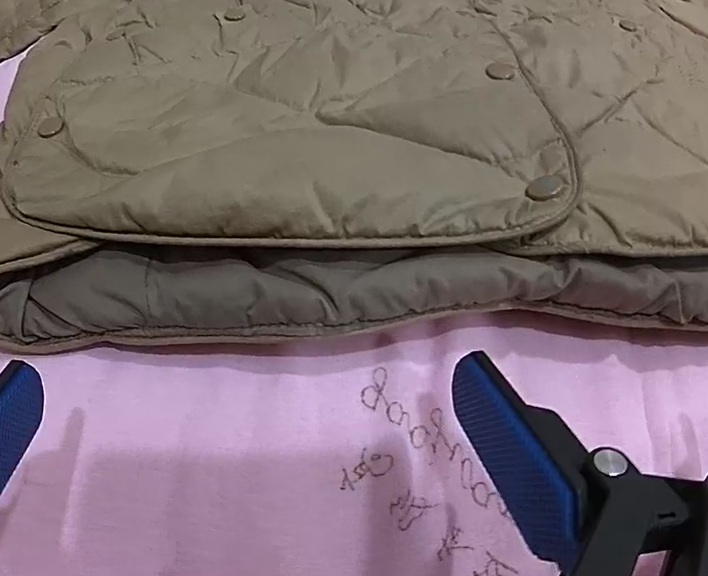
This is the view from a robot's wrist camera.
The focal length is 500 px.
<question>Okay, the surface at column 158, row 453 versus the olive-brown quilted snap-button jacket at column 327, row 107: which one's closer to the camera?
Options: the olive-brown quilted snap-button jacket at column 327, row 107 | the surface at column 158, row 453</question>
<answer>the surface at column 158, row 453</answer>
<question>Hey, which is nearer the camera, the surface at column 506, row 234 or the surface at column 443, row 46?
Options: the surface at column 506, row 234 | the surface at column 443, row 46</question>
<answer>the surface at column 506, row 234</answer>
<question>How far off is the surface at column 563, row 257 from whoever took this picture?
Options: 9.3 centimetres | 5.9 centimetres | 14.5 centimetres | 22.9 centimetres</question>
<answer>14.5 centimetres</answer>
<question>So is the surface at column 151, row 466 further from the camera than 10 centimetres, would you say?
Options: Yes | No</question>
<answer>Yes</answer>
